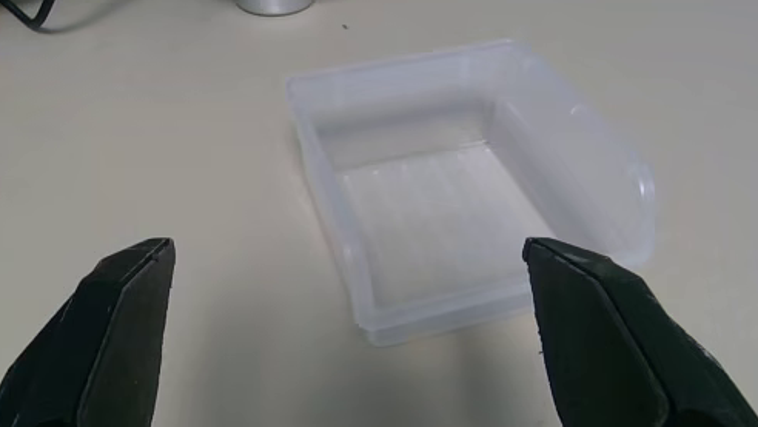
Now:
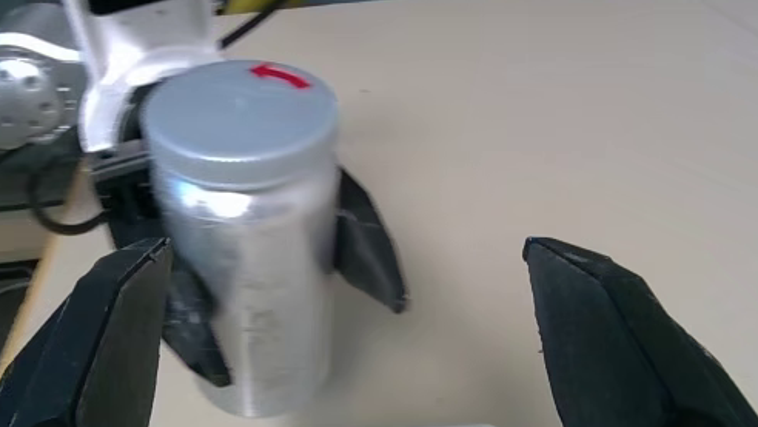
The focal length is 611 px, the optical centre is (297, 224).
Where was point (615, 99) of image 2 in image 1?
out of view
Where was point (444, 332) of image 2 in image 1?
[430, 46]
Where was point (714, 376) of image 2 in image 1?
on the gripper
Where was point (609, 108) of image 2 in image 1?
out of view
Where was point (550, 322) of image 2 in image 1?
on the gripper
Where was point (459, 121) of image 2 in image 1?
out of view
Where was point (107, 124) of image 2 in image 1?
out of view
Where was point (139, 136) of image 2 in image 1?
out of view
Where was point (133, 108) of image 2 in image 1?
out of view
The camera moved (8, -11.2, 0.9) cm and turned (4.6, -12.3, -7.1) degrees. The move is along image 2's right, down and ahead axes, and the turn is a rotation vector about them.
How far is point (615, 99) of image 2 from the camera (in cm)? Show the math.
In image 1: out of view, so can't triangulate
Estimated depth ≈ 48.2 cm
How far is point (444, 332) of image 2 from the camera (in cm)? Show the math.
In image 1: (430, 46)
Lens distortion: small
Without the rotation = (430, 46) rotated by (-4.6, 12.3, 7.1) degrees = (592, 114)
Shift in y = 114 − 332 = -218 px
Pixels from centre = 114 − 224 = -110 px
Depth = (focal length × move down − pixels from centre × move ahead) ÷ shift = (611 × (-11.2) − (-110) × 0.9) ÷ (-218) = (-6843.2 − (-99)) ÷ (-218) = -6744.2 ÷ (-218) = 30.9 cm
